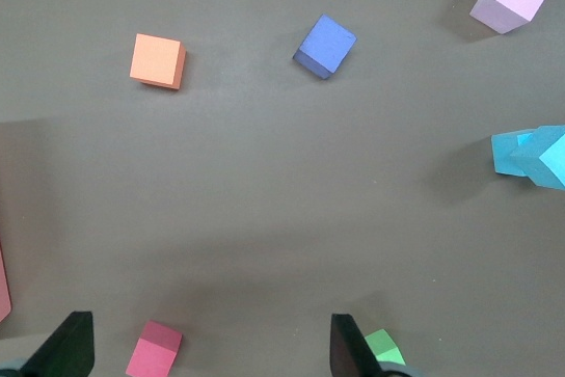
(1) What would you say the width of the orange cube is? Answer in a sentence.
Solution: It's about 67 millimeters across.
